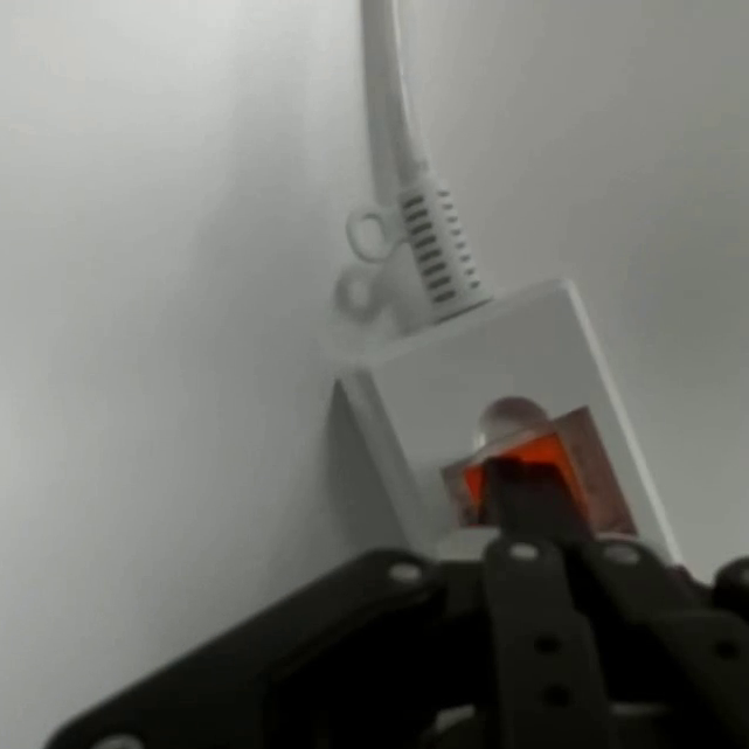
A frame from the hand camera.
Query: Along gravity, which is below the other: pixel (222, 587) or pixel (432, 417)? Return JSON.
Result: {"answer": "pixel (222, 587)"}
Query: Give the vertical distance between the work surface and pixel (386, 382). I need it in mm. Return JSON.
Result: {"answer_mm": 30}
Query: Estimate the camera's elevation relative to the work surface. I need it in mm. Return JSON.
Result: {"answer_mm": 202}
